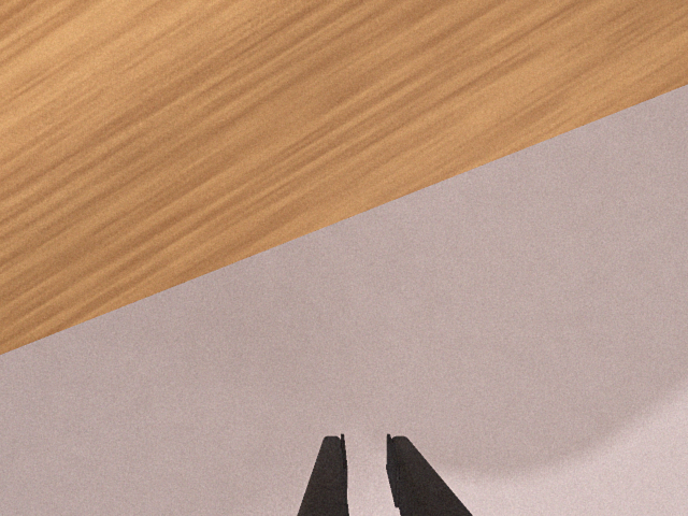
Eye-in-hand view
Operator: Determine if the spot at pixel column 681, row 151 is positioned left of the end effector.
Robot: Nope.
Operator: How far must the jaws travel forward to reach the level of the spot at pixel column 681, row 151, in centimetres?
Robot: 2.0 centimetres more.
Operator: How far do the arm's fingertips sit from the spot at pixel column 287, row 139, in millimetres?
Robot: That's about 68 millimetres.
